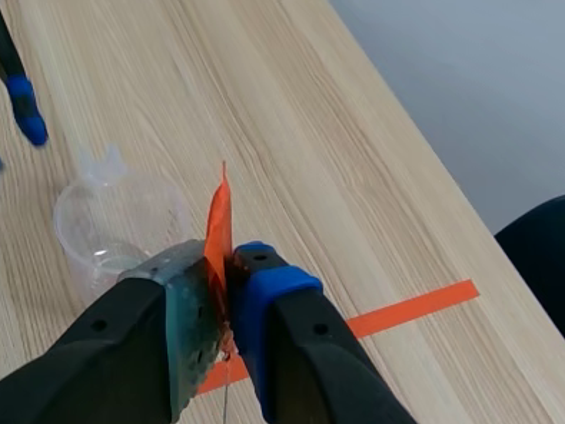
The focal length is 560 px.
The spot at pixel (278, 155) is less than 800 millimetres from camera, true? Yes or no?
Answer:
Yes
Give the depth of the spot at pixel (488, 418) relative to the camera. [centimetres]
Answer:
47.5 centimetres
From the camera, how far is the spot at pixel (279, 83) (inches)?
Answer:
26.0 inches
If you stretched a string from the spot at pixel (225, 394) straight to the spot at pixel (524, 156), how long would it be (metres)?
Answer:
0.897 metres
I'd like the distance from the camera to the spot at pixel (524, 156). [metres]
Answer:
1.113 metres
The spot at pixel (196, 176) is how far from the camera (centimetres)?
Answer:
54.9 centimetres
